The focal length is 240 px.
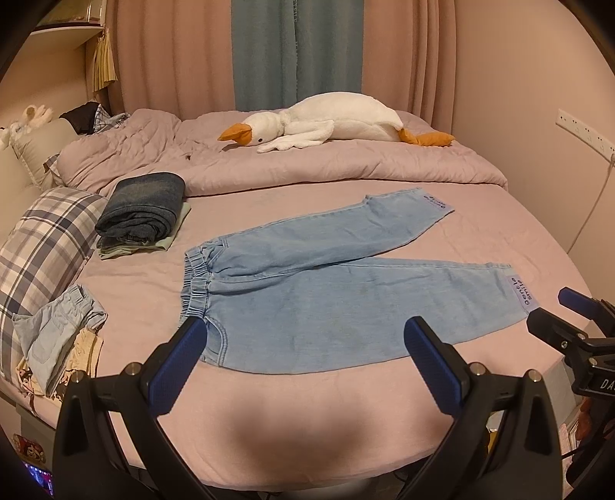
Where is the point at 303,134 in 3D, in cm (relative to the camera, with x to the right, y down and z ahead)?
(-1.8, -39.9, 74.1)

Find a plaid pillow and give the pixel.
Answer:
[42,246]

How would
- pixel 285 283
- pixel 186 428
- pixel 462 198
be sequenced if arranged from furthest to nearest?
pixel 462 198
pixel 285 283
pixel 186 428

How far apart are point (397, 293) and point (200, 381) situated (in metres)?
0.336

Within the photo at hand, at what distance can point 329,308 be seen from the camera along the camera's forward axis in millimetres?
354

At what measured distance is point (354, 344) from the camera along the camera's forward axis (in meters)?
0.311

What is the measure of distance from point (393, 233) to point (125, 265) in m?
0.623

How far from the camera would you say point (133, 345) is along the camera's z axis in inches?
11.62

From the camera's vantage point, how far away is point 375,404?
9.67 inches

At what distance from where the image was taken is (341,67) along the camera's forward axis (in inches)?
41.97

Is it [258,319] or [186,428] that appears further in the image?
[258,319]

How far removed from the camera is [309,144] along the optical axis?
0.722 meters

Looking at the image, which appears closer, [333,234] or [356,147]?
[333,234]

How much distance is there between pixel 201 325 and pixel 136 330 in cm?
34.5

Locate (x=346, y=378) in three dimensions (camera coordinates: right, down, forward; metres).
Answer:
(0.051, 0.167, 0.277)

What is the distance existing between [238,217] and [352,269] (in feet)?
1.031

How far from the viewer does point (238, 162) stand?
25.42 inches

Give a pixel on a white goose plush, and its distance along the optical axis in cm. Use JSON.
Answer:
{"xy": [327, 123], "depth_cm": 73.9}

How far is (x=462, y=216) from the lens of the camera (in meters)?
0.554
